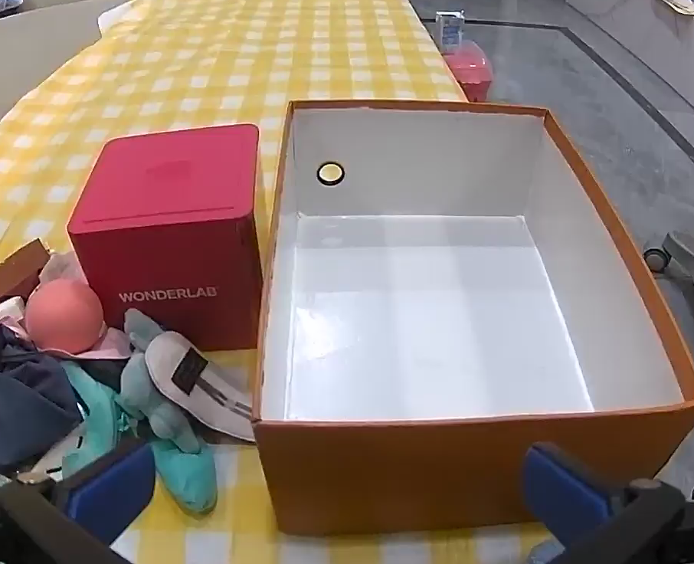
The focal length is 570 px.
whether the spot at pixel (499, 527) is farther from the viewer than the spot at pixel (355, 235)
(Y/N)
Answer:
N
how far away is the spot at pixel (273, 158) from the camera in this shot
Answer:
57.6 centimeters
What's the depth to the spot at pixel (574, 46)?
Answer:
197.1 centimeters
What depth does the camera see the spot at pixel (663, 106) at?
Answer:
160.5 centimeters
Range to the spot at pixel (333, 119)?
Answer:
43.2 centimeters
